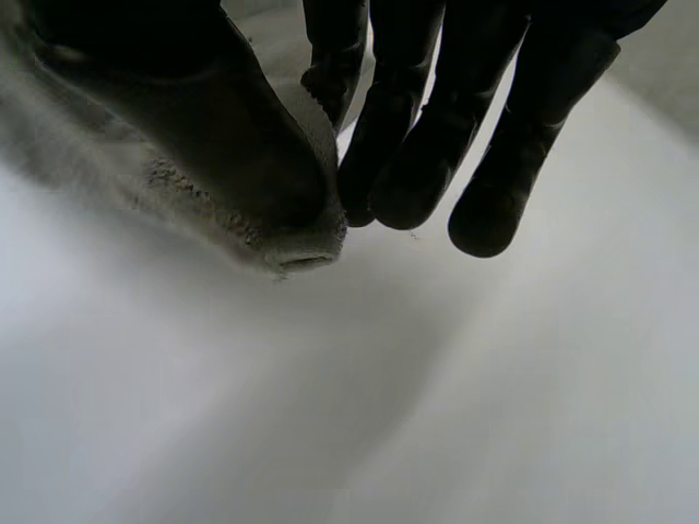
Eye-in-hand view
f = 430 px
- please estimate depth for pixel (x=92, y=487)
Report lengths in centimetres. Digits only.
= 15.9
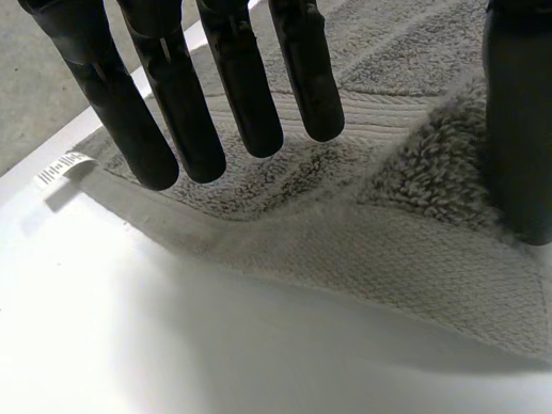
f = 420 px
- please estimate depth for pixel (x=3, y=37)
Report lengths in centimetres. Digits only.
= 52.5
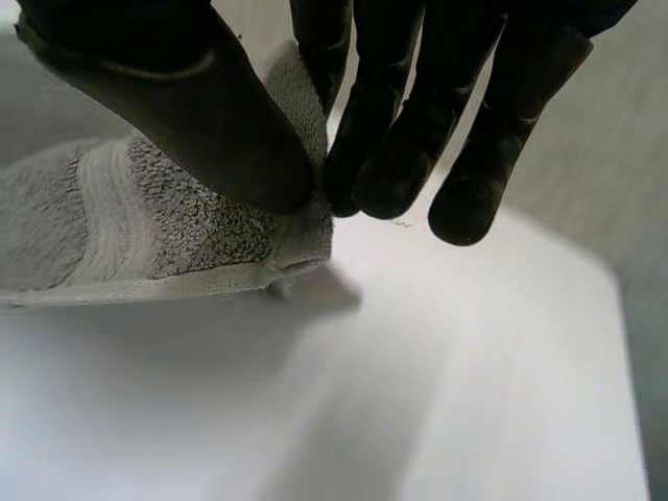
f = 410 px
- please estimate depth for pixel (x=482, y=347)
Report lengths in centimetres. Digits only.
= 39.9
